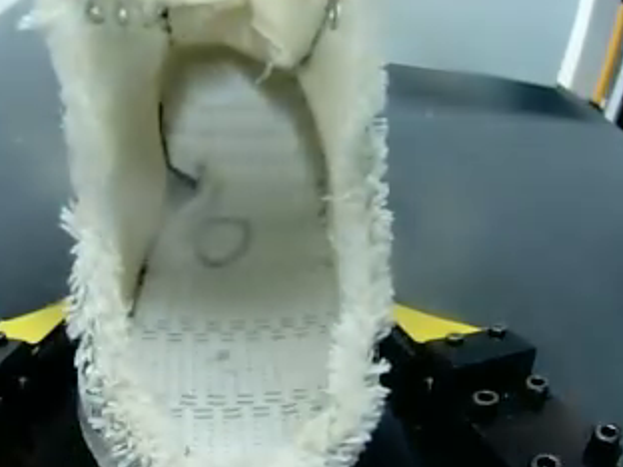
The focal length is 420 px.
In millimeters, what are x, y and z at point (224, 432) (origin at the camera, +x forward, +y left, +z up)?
(96, 19, -50)

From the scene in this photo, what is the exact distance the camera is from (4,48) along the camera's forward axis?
27.5 cm

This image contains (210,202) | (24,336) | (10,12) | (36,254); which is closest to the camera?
(24,336)

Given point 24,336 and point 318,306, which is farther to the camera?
point 318,306

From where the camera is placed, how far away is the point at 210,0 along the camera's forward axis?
15.3 cm

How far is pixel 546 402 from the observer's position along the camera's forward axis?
7.1 centimetres

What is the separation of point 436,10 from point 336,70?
0.287 metres

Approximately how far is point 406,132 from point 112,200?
0.205 m

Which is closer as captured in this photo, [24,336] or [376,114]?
[24,336]

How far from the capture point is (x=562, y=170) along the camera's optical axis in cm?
26.1

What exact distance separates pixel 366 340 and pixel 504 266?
12.0 centimetres

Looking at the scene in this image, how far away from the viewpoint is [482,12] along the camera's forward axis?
0.345m

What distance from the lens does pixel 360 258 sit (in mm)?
93

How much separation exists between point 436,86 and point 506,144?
0.095 m

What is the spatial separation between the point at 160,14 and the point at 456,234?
0.160 meters

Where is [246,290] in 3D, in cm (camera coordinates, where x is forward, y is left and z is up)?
(13.3, 2.0, -1.8)

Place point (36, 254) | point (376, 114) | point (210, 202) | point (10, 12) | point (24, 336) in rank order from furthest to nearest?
point (10, 12) > point (210, 202) > point (36, 254) > point (376, 114) > point (24, 336)

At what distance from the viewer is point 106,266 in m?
0.082

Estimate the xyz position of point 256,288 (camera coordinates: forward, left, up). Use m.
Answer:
(0.135, 0.017, -0.018)

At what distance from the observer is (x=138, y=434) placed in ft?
0.230

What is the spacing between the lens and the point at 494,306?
0.158m

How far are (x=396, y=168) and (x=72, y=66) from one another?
17.3cm
